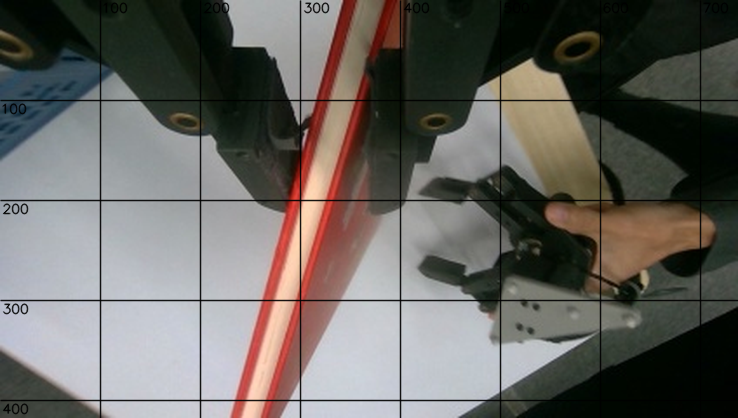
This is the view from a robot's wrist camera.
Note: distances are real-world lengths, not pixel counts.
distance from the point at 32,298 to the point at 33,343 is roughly 5.1 centimeters
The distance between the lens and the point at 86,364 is 37.3 centimeters.
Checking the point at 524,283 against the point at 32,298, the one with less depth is the point at 524,283.
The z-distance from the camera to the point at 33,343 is 35.8 centimeters.
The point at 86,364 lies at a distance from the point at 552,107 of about 52.0 centimeters.
